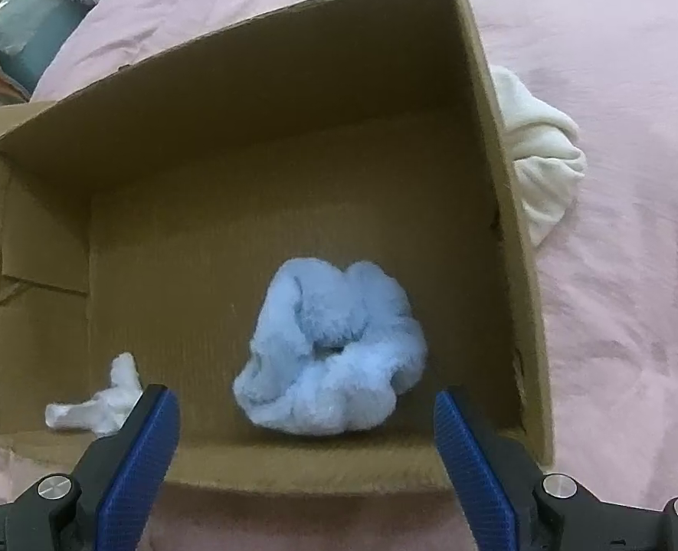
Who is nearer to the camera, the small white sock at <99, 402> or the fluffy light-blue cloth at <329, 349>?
The fluffy light-blue cloth.

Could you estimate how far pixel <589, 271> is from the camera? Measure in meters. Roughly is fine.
0.23 metres.

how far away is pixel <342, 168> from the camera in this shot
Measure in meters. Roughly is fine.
0.26 metres.

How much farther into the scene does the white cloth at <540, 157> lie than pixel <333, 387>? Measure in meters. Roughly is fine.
0.05 metres.

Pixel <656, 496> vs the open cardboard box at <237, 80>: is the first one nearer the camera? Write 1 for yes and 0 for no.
1

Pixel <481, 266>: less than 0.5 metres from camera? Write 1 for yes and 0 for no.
1

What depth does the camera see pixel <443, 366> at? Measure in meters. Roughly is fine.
0.22 metres.

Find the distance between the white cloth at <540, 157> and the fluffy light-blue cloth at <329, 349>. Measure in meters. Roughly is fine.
0.15 metres.

